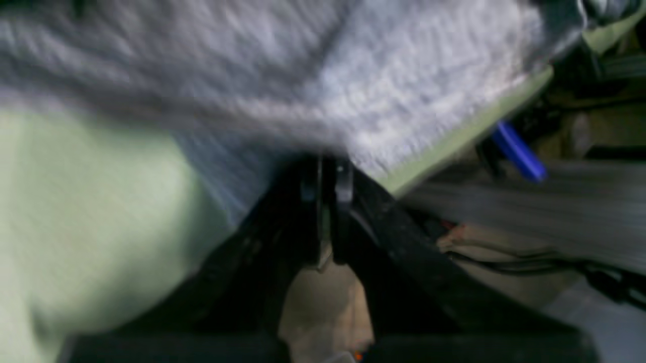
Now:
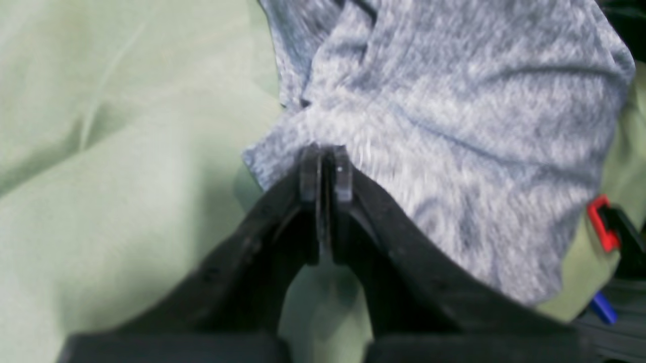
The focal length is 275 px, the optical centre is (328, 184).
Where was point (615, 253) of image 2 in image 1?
[548, 74]
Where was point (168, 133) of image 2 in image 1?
out of view
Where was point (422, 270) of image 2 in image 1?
on the gripper
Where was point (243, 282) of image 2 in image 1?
on the gripper
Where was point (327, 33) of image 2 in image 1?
out of view
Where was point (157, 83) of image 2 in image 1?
out of view
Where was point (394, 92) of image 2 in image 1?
out of view
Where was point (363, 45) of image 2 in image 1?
out of view
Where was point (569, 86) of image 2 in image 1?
out of view
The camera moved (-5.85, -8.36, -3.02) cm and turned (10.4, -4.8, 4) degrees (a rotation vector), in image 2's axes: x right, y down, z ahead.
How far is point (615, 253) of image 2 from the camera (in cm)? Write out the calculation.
Match in image 1: (548, 74)
Lens distortion: too large to triangulate
Depth by eye ≈ 16.9 cm
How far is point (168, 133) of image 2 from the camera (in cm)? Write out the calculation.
Match in image 1: out of view, so can't triangulate
Depth by eye ≈ 12.4 cm
